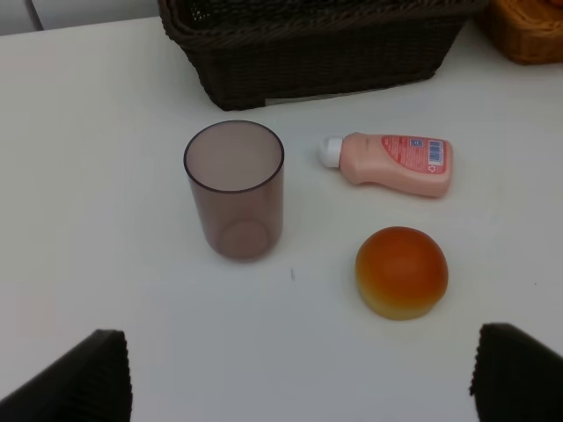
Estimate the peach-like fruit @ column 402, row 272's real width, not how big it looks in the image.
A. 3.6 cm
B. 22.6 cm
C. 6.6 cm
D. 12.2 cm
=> C.
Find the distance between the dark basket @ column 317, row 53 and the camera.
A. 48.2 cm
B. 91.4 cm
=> A.
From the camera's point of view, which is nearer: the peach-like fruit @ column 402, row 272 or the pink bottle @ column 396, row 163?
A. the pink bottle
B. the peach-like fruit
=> B.
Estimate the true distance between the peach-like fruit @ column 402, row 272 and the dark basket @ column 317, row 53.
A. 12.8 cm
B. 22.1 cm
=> B.
